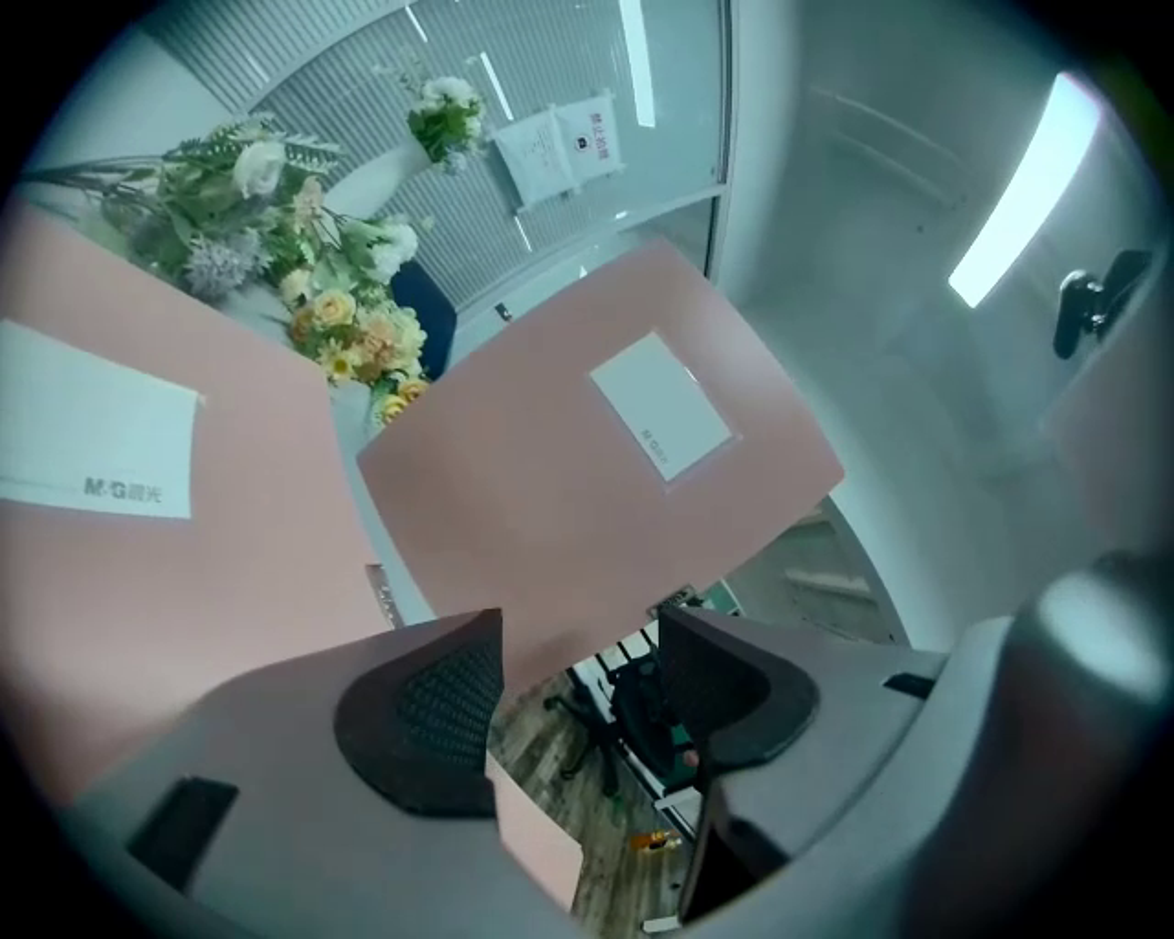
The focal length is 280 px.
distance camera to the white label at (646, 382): 18 cm.
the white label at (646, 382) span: 9 cm.
